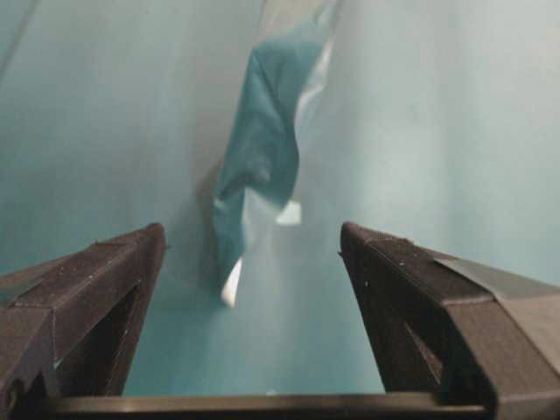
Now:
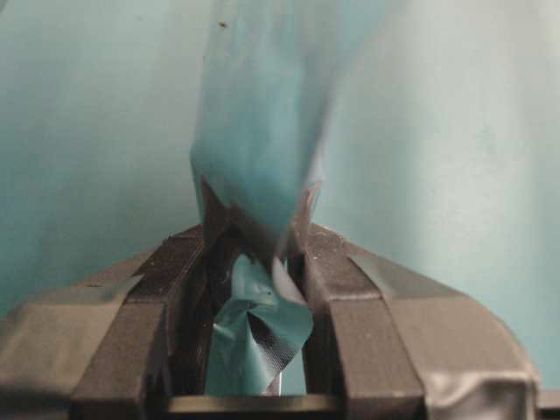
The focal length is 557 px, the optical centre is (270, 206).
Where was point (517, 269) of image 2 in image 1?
[437, 221]
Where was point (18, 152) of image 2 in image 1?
[81, 128]
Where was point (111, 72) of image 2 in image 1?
[148, 78]
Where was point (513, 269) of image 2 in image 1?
[433, 220]
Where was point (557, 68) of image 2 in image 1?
[473, 91]
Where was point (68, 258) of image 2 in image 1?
[118, 198]
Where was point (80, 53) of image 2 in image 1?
[126, 64]
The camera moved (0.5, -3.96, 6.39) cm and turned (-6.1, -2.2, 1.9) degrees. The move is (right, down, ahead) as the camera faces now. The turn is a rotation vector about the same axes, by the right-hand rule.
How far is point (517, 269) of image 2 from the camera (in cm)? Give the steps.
In image 1: (437, 221)
Lens distortion: small
Without the rotation = (437, 221) rotated by (6.1, 2.2, -1.9) degrees = (461, 155)
Shift in y = 155 - 269 = -114 px
Pixels from centre = 155 - 206 = -51 px
Depth = (focal length · move down - pixels from centre · move ahead) / shift = (557 · (-3.96) - (-51) · 6.39) / (-114) = (-2205.72 - (-325.89)) / (-114) = -1879.83 / (-114) = 16.5 cm
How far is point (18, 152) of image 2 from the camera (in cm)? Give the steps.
In image 1: (81, 128)
Lens distortion: small
Without the rotation = (81, 128) rotated by (6.1, 2.2, -1.9) degrees = (98, 74)
Shift in x = 98 - 18 = 80 px
Pixels from centre = 98 - 270 = -172 px
Depth = (focal length · move right - pixels from centre · move ahead) / shift = (557 · 0.5 - (-172) · 6.39) / 80 = (278.5 - (-1099.08)) / 80 = 1377.58 / 80 = 17.2 cm
